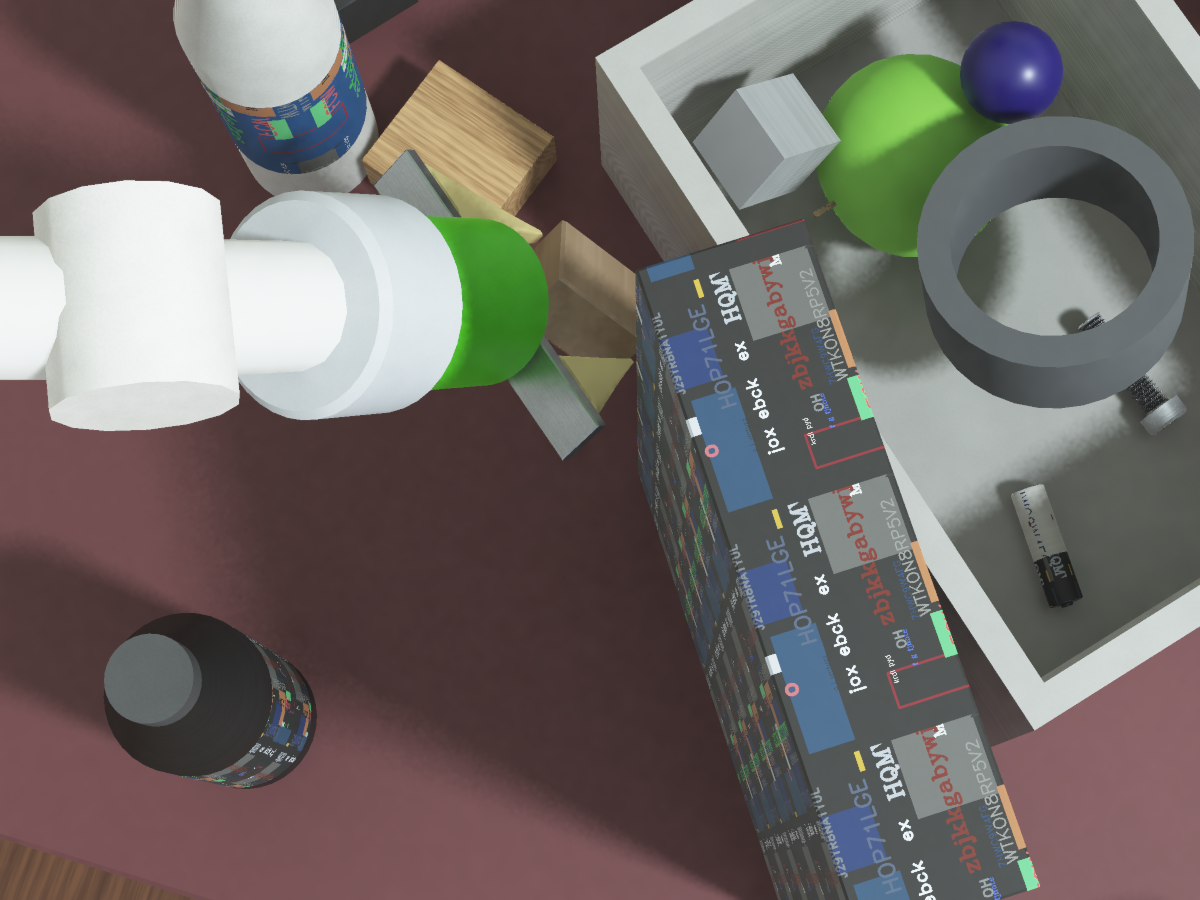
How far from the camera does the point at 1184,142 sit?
81.2cm

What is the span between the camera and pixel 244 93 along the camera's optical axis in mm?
773

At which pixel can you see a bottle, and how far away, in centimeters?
[208,703], 70.5 centimeters

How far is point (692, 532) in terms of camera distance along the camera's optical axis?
676 millimetres

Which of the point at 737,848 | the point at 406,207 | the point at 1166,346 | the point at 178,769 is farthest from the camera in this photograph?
the point at 737,848

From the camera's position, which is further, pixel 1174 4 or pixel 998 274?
pixel 998 274

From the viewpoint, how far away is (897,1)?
2.904 feet

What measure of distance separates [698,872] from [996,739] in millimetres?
135

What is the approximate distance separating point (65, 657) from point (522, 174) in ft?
0.92

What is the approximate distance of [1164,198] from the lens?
0.75 m

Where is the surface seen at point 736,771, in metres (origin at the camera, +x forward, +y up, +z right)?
(0.841, -0.132, 0.056)

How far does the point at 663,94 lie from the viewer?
2.704 ft

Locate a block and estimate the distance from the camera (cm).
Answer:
(587, 296), 76.3 cm

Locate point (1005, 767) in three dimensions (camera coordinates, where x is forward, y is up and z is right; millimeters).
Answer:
(842, -131, 167)

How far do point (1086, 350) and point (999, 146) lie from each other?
88 mm

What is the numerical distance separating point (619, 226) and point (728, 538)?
351mm

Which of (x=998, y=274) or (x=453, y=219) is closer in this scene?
(x=453, y=219)

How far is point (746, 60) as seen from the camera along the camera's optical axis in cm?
84.4

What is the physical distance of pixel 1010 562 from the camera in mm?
857
